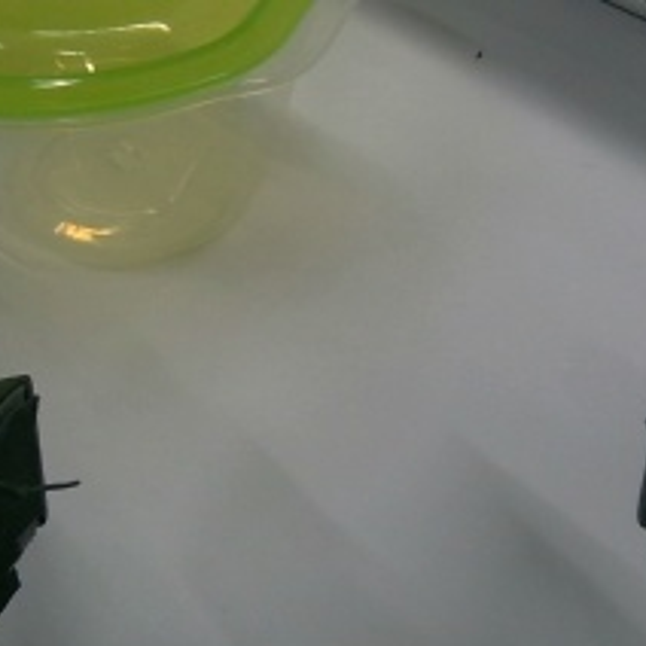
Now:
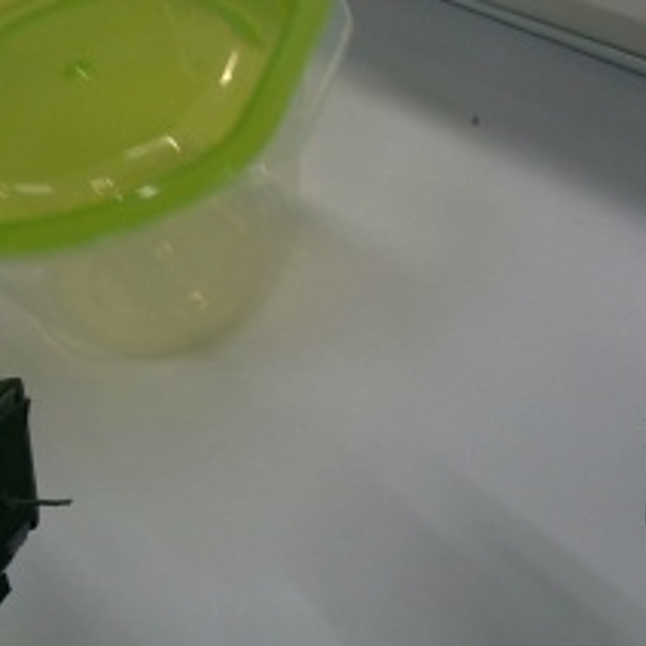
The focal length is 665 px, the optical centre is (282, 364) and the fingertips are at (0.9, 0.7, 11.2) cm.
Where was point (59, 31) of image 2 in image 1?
out of view
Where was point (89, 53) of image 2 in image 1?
out of view
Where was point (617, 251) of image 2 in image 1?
[621, 198]
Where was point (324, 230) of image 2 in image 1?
[313, 149]
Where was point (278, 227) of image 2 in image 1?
[263, 144]
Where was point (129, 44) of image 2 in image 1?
out of view
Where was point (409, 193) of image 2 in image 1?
[406, 119]
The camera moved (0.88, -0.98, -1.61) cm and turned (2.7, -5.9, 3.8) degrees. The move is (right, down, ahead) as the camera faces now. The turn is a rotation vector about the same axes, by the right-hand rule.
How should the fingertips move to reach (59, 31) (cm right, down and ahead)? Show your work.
In image 1: out of view, so can't triangulate
Depth by eye ≈ 15.1 cm
Right of the camera = (x − centre x) × depth / focal length = (59 − 282) × 15.1 / 665 = -5.1 cm
Down from the camera = (y − centre y) × depth / focal length = (31 − 364) × 15.1 / 665 = -7.6 cm
From the fingertips = (right, down, depth) − fingertips = (-5.1, -7.6, 15.1) − (0.9, 0.7, 11.2) = (-6.0, -8.3, 3.9) cm
Between the fingers? no
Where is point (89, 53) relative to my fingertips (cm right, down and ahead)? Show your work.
In image 1: out of view, so can't triangulate
Depth by eye ≈ 14.8 cm
Right of the camera = (x − centre x) × depth / focal length = (89 − 282) × 14.8 / 665 = -4.3 cm
Down from the camera = (y − centre y) × depth / focal length = (53 − 364) × 14.8 / 665 = -6.9 cm
From the fingertips = (right, down, depth) − fingertips = (-4.3, -6.9, 14.8) − (0.9, 0.7, 11.2) = (-5.2, -7.6, 3.6) cm
Between the fingers? no
